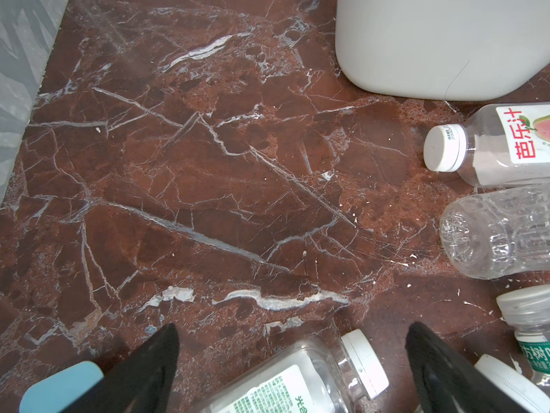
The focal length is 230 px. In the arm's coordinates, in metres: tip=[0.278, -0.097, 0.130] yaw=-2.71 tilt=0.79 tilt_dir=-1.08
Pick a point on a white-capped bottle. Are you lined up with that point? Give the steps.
White-capped bottle: pixel (313, 379)
Spot straight below the gripper: (298, 311)
Offset right in the picture ≈ 0.011 m
Offset up in the picture ≈ -0.038 m
Picture right, in the arm's axes = (cos(yaw), sin(yaw)) = (cos(-2.71), sin(-2.71)) = (-0.908, -0.418)
Picture up, in the arm's axes = (-sin(yaw), cos(yaw)) = (0.418, -0.908)
Move = offset right * picture right + offset up * picture up = 0.011 * (-0.908, -0.418) + (-0.038) * (0.418, -0.908) = (-0.026, 0.030) m
Target = tip + move = (0.278, -0.097) + (-0.026, 0.030) = (0.252, -0.067) m
Distance to move = sqrt((-0.026)^2 + 0.030^2) = 0.040 m
Lined up (within 0.02 m)? 0.040 >= 0.02, so no
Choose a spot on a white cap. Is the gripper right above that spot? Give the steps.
White cap: pixel (361, 355)
Spot straight below the gripper: (298, 311)
Offset right in the picture ≈ 0.045 m
Offset up in the picture ≈ -0.024 m
Picture right, in the arm's axes = (cos(yaw), sin(yaw)) = (cos(-2.71), sin(-2.71)) = (-0.908, -0.418)
Picture up, in the arm's axes = (-sin(yaw), cos(yaw)) = (0.418, -0.908)
Move = offset right * picture right + offset up * picture up = 0.045 * (-0.908, -0.418) + (-0.024) * (0.418, -0.908) = (-0.051, 0.003) m
Target = tip + move = (0.278, -0.097) + (-0.051, 0.003) = (0.227, -0.094) m
Distance to move = sqrt((-0.051)^2 + 0.003^2) = 0.051 m
Lined up (within 0.02 m)? 0.051 >= 0.02, so no
